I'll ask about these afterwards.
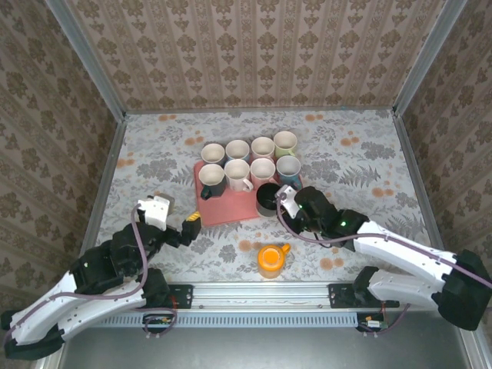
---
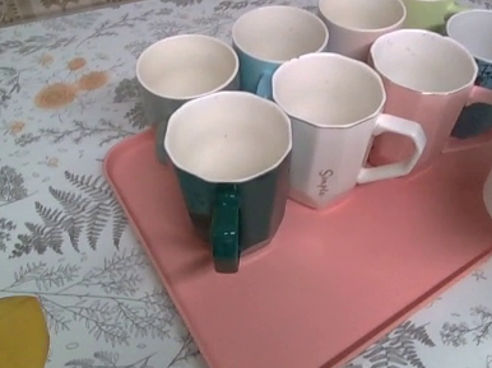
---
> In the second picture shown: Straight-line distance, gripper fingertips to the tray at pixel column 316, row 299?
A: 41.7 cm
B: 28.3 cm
B
